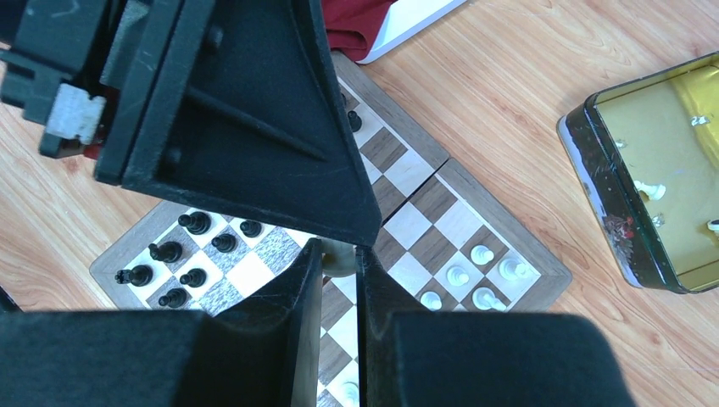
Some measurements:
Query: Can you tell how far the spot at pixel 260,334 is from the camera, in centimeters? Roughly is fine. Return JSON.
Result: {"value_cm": 4}
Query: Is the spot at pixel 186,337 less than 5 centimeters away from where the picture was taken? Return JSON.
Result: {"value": true}
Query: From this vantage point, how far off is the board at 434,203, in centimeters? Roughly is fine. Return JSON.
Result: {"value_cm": 31}
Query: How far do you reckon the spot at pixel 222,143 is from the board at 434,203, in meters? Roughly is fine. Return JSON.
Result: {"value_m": 0.23}
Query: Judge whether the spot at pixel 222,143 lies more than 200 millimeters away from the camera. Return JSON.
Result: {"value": false}
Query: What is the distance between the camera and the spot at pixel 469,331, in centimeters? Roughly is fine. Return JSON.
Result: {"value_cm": 3}
